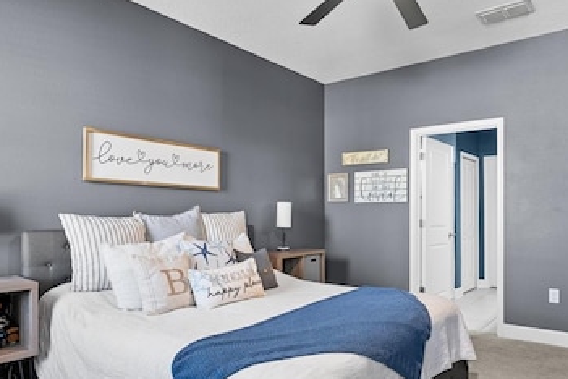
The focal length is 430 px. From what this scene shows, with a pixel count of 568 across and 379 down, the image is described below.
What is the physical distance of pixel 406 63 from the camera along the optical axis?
4777 millimetres

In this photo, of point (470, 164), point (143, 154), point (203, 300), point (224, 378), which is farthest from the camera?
point (470, 164)

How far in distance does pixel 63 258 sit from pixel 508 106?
4.05 metres

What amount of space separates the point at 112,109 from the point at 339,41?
2.17 meters

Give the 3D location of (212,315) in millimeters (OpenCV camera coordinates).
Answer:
(-374, 675, 2286)

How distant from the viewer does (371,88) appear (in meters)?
5.12

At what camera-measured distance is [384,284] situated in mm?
4922

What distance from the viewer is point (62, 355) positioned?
229 cm

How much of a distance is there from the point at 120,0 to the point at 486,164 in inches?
231

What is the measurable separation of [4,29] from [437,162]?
4.44 meters

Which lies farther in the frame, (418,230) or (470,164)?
(470,164)

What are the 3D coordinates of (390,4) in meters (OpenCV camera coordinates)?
(0.86, -1.46, 3.41)

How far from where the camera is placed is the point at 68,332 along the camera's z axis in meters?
2.26

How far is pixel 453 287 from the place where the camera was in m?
5.72

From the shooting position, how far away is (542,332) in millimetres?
3757

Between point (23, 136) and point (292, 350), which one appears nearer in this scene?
point (292, 350)

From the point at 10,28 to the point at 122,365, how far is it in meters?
2.29

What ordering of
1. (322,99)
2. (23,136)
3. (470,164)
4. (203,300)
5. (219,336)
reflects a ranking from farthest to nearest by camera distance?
(470,164), (322,99), (23,136), (203,300), (219,336)

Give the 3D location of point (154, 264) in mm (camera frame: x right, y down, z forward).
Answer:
(-726, 432, 2455)

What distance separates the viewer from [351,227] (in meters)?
5.20

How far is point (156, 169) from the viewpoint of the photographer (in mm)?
3582

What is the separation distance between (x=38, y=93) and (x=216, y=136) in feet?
5.00

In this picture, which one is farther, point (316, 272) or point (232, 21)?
point (316, 272)
